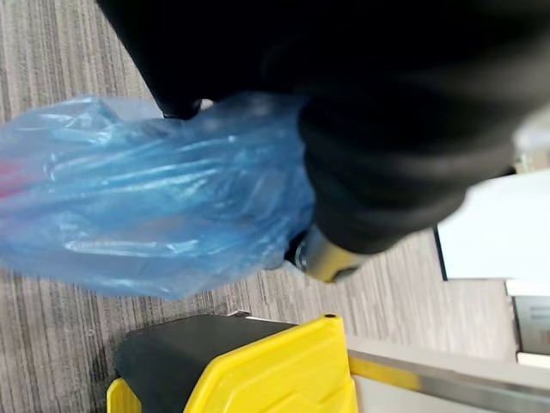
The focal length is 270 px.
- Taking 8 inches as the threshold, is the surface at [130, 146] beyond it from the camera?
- No.
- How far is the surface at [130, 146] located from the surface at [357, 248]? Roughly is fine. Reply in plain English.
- The real-world distance between the surface at [130, 146] and the surface at [357, 248] is approximately 3 inches.
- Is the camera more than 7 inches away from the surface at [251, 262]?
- No.
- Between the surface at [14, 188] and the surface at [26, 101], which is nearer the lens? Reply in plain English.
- Of the surface at [26, 101] and the surface at [14, 188], the one in front from the camera's view is the surface at [14, 188].
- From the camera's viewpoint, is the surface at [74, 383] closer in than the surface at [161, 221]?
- No.
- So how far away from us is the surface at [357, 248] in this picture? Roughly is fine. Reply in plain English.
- In this image, the depth of the surface at [357, 248] is roughly 3 inches.
